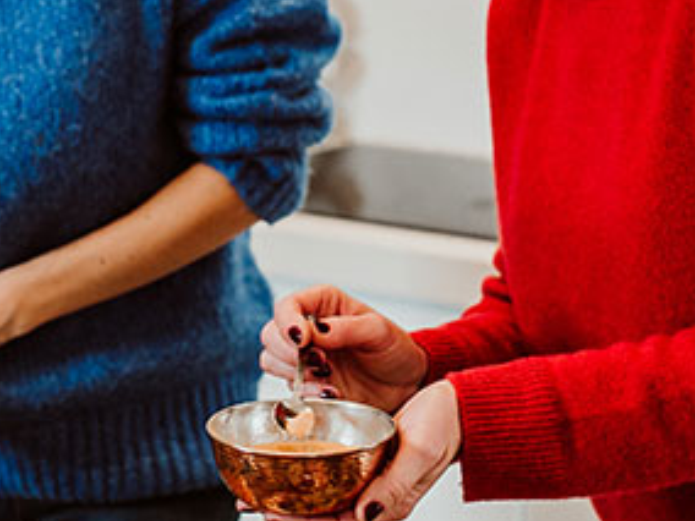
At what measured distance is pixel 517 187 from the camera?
1.48m

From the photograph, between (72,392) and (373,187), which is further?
(373,187)

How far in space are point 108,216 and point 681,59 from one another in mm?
623

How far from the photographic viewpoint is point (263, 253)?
2527mm

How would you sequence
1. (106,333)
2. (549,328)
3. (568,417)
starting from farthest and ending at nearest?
(106,333), (549,328), (568,417)

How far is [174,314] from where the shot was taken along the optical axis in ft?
5.86

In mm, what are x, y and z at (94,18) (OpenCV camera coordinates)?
(-225, -215, 1670)

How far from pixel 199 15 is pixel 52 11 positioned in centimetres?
14

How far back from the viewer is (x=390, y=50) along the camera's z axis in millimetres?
3094

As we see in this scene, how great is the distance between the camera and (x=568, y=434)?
1261mm

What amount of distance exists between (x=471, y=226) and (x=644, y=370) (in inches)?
49.6

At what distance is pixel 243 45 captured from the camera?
1.72m

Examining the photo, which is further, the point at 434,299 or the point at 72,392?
the point at 434,299

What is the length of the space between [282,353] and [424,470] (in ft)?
0.77

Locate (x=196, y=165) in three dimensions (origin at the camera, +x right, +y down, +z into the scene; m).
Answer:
(-0.14, -0.09, 1.74)

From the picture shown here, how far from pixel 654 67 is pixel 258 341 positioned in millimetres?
646

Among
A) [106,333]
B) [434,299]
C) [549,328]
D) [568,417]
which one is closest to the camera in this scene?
[568,417]

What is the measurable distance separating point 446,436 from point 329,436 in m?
0.12

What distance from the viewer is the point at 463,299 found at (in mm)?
2372

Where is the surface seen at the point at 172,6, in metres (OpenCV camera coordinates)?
(-0.16, -0.23, 1.70)

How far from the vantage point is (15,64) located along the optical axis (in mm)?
1668

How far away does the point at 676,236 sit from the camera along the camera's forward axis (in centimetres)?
133
